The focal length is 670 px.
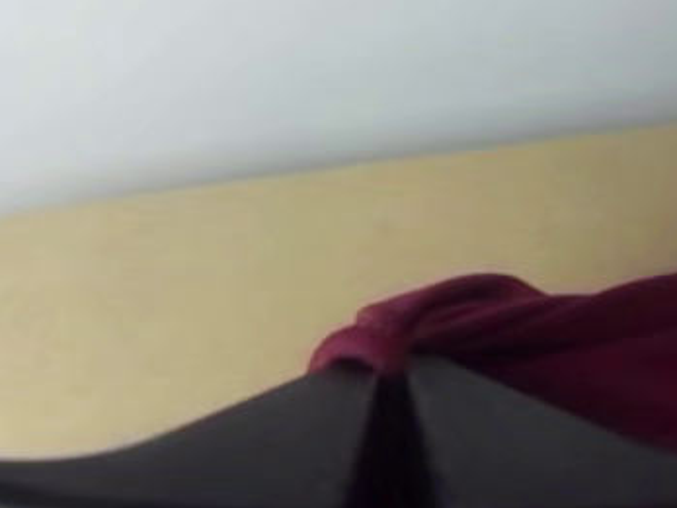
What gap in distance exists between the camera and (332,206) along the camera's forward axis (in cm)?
39.2

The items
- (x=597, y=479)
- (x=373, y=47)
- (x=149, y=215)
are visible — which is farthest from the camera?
(x=373, y=47)

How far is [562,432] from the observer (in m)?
0.06

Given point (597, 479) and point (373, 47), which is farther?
point (373, 47)

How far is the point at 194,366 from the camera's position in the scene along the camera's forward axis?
0.31 metres

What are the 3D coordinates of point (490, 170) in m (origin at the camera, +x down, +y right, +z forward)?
(-0.049, 0.090, 0.389)

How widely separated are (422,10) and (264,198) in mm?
186

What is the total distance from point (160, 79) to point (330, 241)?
9.43 inches

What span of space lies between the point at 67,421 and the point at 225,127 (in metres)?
0.30

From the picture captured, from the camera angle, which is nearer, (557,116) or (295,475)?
(295,475)

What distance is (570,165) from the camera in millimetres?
379

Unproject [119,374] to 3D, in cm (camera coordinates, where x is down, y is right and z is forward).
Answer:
(6.0, -10.8, 31.7)

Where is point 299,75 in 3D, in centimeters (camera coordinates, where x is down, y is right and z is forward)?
(-13.7, -3.1, 50.5)

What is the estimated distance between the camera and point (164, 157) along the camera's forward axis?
0.56m

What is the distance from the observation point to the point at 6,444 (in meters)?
0.29

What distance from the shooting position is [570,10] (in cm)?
45.7

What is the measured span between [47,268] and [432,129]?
0.31 m

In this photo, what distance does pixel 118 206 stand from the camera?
43.6cm

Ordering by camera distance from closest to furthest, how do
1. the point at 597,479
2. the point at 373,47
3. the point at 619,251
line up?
the point at 597,479
the point at 619,251
the point at 373,47

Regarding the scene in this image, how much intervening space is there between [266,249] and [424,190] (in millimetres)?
97

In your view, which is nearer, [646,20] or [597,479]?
[597,479]

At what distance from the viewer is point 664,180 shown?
35.2 cm

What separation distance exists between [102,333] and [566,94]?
383 millimetres
